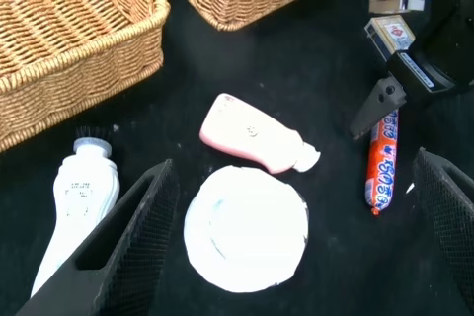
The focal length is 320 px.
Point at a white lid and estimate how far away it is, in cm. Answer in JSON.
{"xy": [309, 154], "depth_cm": 31.5}
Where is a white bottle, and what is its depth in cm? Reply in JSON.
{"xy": [88, 183], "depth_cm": 22.3}
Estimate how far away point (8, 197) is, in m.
0.235
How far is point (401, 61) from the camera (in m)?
0.271
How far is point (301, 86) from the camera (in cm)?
37.4
